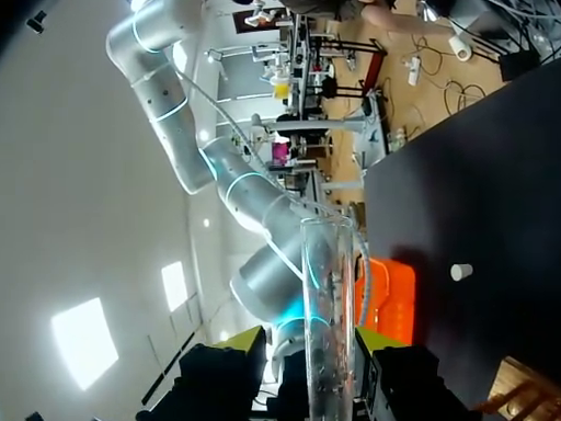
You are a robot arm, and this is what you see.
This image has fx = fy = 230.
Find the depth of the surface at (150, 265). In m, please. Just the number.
2.44

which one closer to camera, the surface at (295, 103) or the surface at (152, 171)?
surface at (152, 171)

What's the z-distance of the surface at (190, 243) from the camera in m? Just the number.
3.71

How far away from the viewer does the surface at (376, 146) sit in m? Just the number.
1.98

